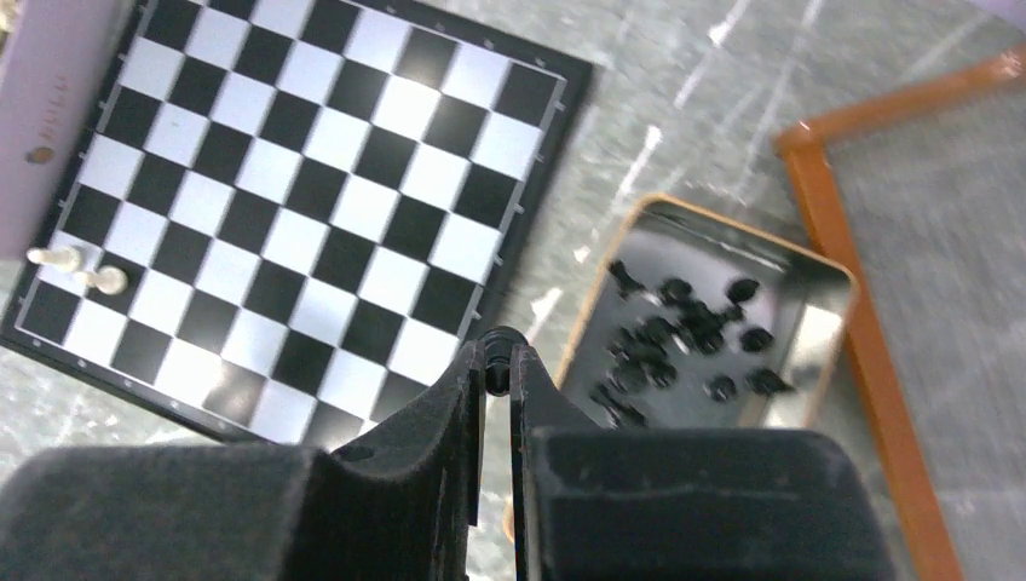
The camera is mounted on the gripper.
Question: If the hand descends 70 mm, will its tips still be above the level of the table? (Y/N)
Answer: Y

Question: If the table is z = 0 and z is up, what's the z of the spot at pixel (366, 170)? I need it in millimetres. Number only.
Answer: 17

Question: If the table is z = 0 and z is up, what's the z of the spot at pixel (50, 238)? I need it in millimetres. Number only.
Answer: 16

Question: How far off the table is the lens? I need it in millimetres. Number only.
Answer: 313

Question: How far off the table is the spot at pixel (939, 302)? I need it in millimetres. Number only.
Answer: 0

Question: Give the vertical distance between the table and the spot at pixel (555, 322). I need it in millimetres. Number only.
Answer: 0

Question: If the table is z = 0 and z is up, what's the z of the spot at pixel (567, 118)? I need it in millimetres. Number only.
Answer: 16

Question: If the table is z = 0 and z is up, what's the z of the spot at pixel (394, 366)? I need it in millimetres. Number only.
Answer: 17

